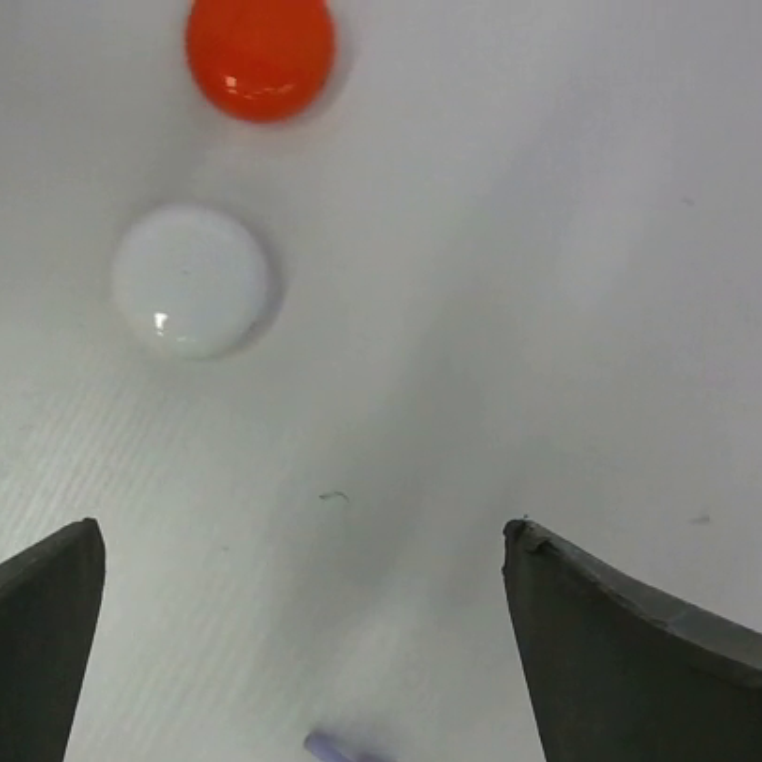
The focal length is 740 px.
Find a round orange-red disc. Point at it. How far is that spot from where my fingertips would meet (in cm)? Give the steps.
Where the fingertips would meet: pixel (302, 536), depth ~ 14.9 cm
Round orange-red disc: pixel (259, 55), depth ~ 22.8 cm
Ahead = object depth - fingertip depth = 22.8 - 14.9 = 7.9 cm
Right of the fingertips ~ -1.4 cm
Down from the fingertips ~ -14.1 cm
Distance = sqrt(ahead**2 + right**2 + down**2) = sqrt(7.9**2 + (-1.4)**2 + (-14.1)**2) = 16.2 cm
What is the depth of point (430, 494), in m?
0.246
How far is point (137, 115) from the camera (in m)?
0.247
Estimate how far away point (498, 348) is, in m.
0.247
